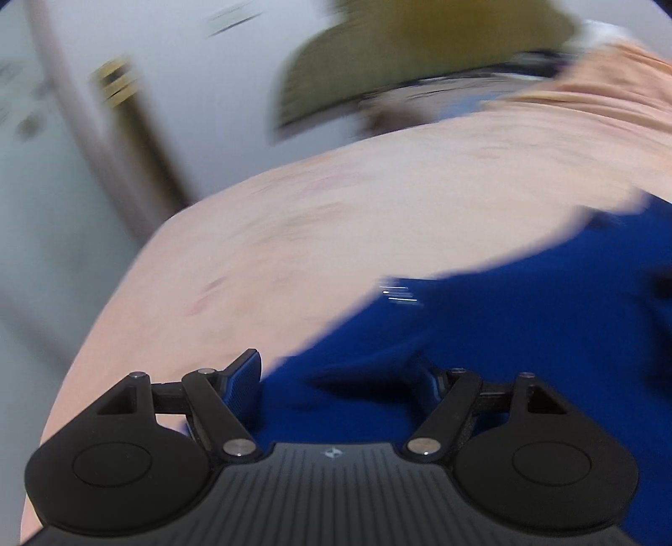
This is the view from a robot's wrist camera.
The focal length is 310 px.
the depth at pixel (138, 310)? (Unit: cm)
33.2 centimetres
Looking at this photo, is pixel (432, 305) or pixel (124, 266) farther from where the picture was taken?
pixel (124, 266)
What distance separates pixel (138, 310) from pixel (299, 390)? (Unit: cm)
28.1 centimetres
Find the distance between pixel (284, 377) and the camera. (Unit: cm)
16.7 centimetres
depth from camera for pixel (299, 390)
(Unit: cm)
15.7 centimetres
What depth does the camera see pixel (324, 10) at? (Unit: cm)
93.0 centimetres
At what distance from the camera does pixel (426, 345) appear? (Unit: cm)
15.2 centimetres
